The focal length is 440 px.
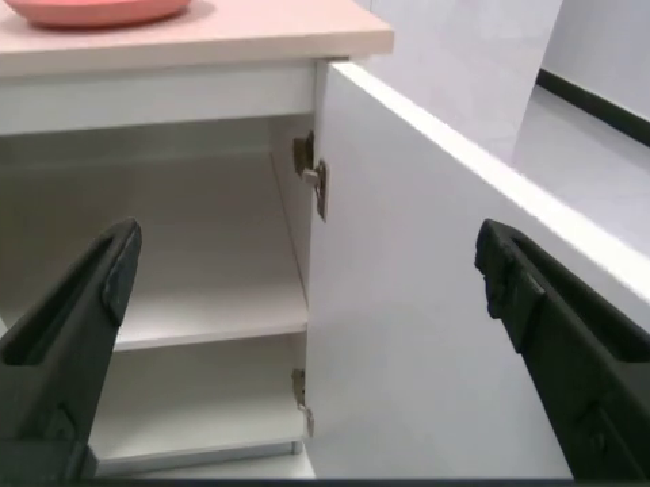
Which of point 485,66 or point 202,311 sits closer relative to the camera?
point 202,311

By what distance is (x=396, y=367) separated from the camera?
0.325 m

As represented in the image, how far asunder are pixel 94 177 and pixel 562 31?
193.5 cm

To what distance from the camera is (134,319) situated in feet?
1.817

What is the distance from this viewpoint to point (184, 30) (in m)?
0.329

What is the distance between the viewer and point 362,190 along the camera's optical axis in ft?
1.092

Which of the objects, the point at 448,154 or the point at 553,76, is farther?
the point at 553,76

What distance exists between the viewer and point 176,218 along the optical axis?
2.350ft

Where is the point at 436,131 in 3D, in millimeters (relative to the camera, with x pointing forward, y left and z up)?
(249, -60, 61)

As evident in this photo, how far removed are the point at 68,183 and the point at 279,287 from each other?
47.3 centimetres

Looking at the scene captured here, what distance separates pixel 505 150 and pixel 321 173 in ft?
3.173

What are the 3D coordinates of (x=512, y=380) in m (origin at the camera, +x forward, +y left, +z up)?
(0.203, -0.082, -0.061)

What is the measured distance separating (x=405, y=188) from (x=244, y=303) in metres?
0.370

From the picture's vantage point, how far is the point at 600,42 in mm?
1740

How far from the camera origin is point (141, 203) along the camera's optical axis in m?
0.740

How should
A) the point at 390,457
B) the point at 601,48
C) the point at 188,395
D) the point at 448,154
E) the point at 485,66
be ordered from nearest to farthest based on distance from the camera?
the point at 448,154 → the point at 390,457 → the point at 188,395 → the point at 485,66 → the point at 601,48

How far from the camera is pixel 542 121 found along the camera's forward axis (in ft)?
5.911

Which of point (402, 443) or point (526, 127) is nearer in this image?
point (402, 443)

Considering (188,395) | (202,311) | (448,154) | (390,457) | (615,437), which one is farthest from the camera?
(188,395)

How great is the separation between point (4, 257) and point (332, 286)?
532 millimetres

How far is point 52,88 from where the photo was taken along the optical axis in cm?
30.9

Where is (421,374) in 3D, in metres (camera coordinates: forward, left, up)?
(0.287, -0.060, -0.083)

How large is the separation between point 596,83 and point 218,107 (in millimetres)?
1885
